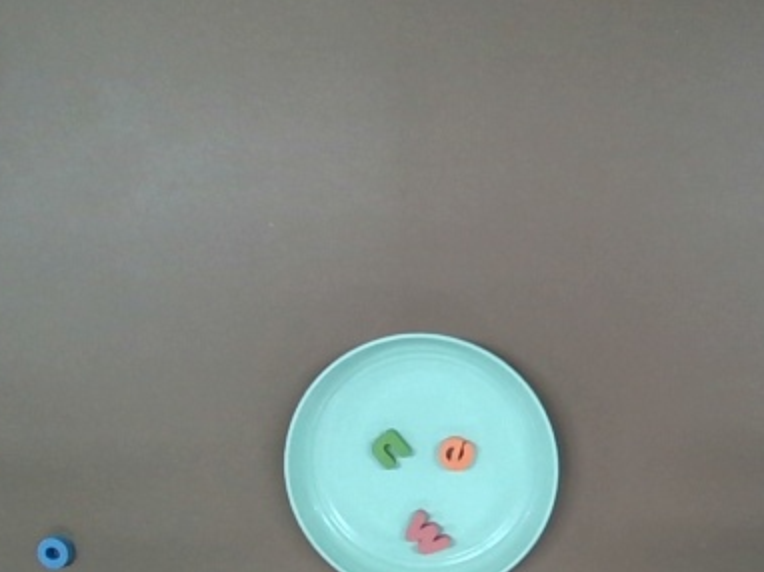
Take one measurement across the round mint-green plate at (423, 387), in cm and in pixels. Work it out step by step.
True span ≈ 19.9 cm
Edge pixels: (285, 467), (557, 467)
Span in pixels = 557 - 285 = 272 px
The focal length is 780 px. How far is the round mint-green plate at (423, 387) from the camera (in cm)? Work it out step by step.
Depth = focal length * true span / span in pixels = 780 * 19.9 / 272 = 57.1 cm
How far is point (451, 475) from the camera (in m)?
0.582
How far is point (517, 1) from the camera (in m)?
0.533
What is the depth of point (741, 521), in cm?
58.5
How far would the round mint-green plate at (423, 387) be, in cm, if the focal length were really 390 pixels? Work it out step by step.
Depth = focal length * true span / span in pixels = 390 * 19.9 / 272 = 28.5 cm
